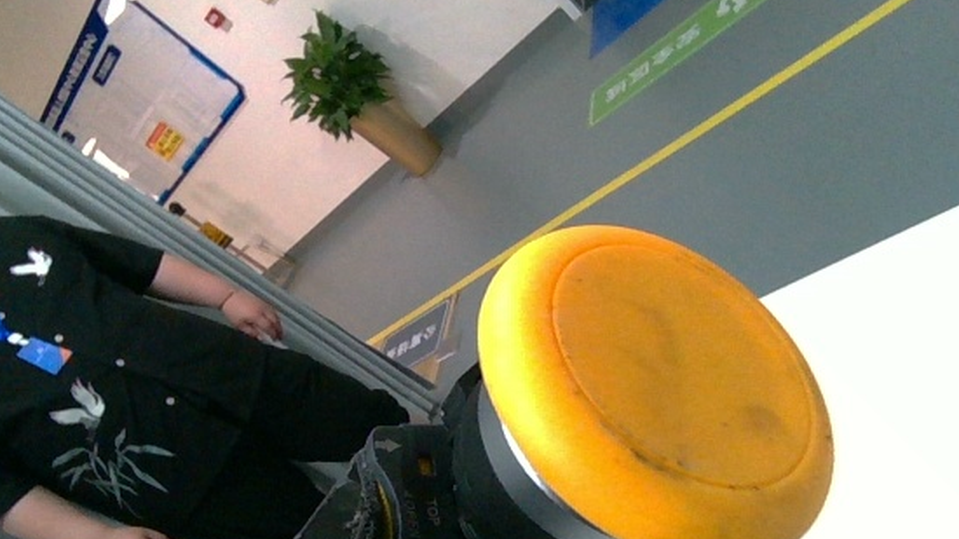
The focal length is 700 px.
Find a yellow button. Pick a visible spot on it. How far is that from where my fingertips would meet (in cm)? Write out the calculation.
Where the fingertips would meet: pixel (490, 474), depth: about 10.0 cm
Yellow button: pixel (652, 393), depth: about 6.7 cm
Forward = object depth - fingertip depth = 6.7 - 10.0 = -3.3 cm
Right of the fingertips: about 1.3 cm
Down from the fingertips: about -1.5 cm
Distance = sqrt(forward^2 + right^2 + down^2) = sqrt((-3.3)^2 + 1.3^2 + (-1.5)^2) = 3.9 cm
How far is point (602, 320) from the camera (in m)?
0.071
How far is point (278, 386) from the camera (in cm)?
137.4
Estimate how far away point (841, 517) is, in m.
0.387
